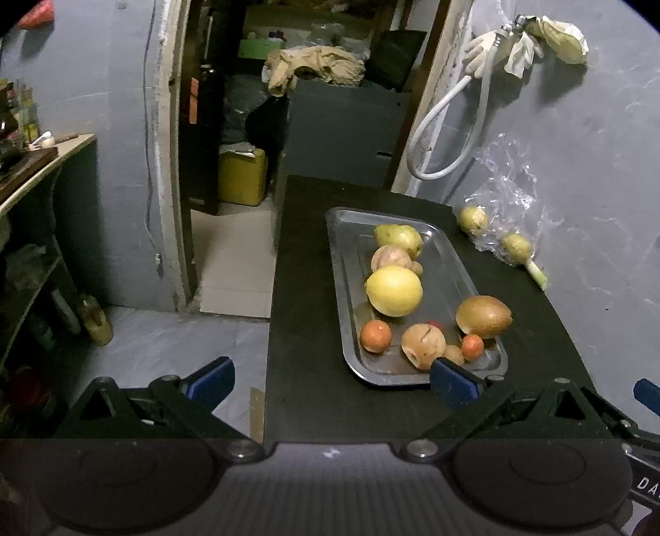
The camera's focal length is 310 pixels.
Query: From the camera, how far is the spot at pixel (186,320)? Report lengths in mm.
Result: 1139
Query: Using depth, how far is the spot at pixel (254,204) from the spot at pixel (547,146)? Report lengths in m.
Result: 1.617
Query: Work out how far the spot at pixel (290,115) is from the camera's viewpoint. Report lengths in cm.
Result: 103.3
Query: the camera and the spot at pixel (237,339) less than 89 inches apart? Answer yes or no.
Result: Yes
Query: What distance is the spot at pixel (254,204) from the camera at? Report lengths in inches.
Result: 70.0
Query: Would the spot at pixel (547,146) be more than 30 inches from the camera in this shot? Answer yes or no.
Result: No
